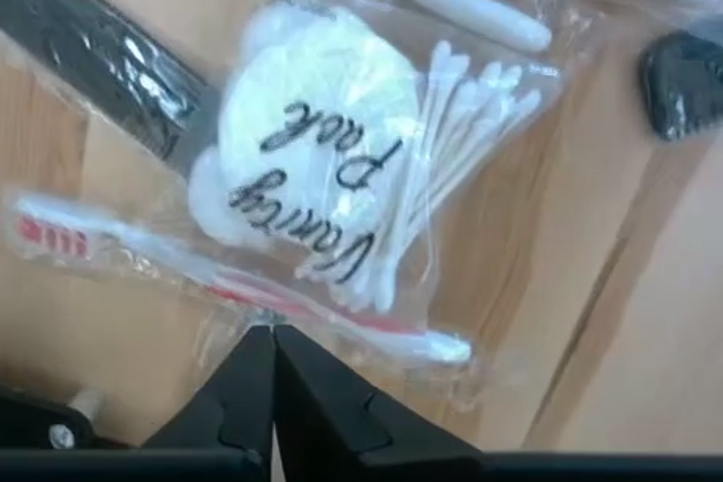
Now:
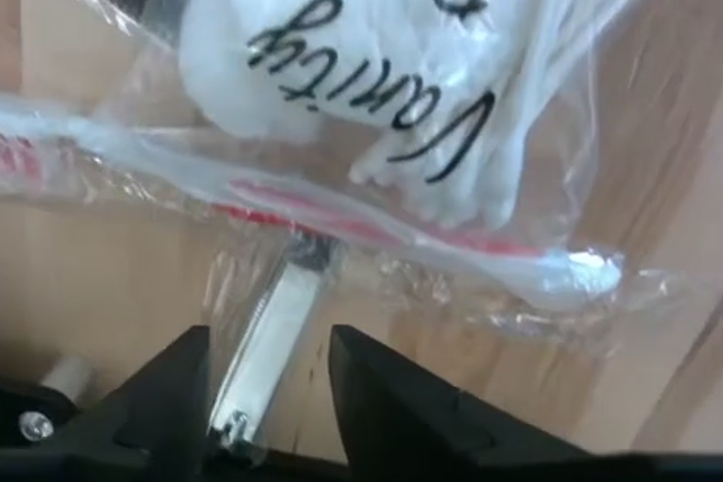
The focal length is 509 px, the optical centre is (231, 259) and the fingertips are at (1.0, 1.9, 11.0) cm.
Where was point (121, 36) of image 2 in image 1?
[154, 171]
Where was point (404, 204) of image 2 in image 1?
[329, 294]
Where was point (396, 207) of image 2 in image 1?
[323, 296]
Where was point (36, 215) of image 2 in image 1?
[80, 283]
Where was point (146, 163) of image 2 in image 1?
[162, 256]
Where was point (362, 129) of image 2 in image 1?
[298, 247]
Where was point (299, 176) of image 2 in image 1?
[260, 273]
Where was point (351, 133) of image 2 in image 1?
[292, 249]
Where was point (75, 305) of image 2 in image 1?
[98, 349]
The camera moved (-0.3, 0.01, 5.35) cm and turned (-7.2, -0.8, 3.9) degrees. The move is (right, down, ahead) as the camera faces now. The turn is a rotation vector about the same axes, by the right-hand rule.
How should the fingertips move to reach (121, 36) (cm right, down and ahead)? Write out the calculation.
Same point in image 1: (154, 171)
Lens distortion: small
Without the rotation = (154, 171) rotated by (7.2, 0.8, -3.9) degrees = (151, 109)
Disparity in y = 109 - 36 = 73 px
Pixels from centre = 109 - 259 = -150 px
Depth = (focal length · move down - pixels from centre · move ahead) / disparity = (509 · 0.01 - (-150) · 5.35) / 73 = (5.09 - (-802.5)) / 73 = 807.59 / 73 = 11.1 cm
Right of the camera = (x - centre x) · depth / focal length = (121 - 231) · 11.1 / 509 = -2.4 cm
Down from the camera = (y - centre y) · depth / focal length = (36 - 259) · 11.1 / 509 = -4.9 cm
From the fingertips = (right, down, depth) - fingertips = (-2.4, -4.9, 11.1) - (1.0, 1.9, 11.0) = (-3.4, -6.8, 0.1) cm
Would closing now pinch that exact spot? no
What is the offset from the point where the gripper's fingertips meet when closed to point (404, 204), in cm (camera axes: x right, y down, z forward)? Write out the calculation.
Same point in image 1: (329, 294)
Lens distortion: small
Without the rotation = (329, 294) rotated by (7.2, 0.8, -3.9) degrees = (336, 223)
Disparity in x = 336 - 404 = -68 px
Pixels from centre = 336 - 231 = 105 px
Depth = (focal length · move right - pixels from centre · move ahead) / disparity = (509 · (-0.3) - 105 · 5.35) / (-68) = (-152.7 - 561.75) / (-68) = -714.45 / (-68) = 10.5 cm
Right of the camera = (x - centre x) · depth / focal length = (404 - 231) · 10.5 / 509 = 3.6 cm
Down from the camera = (y - centre y) · depth / focal length = (204 - 259) · 10.5 / 509 = -1.1 cm
From the fingertips = (right, down, depth) - fingertips = (3.6, -1.1, 10.5) - (1.0, 1.9, 11.0) = (2.6, -3.0, -0.5) cm
Would closing now pinch that exact spot? no
